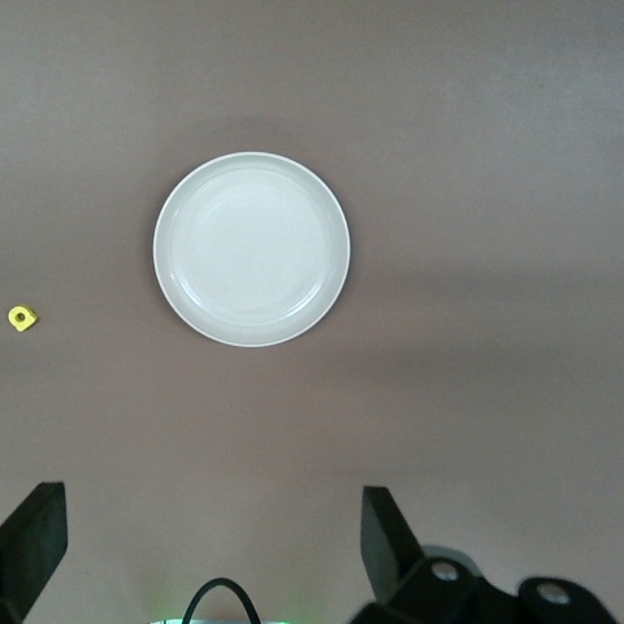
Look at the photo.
Q1. Figure out the three-component gripper-frame offset to the plate near (252, 233). Reply in plain English.
A1. 0.016 m to the right, 0.101 m up and 0.371 m forward to reach the plate near (252, 233).

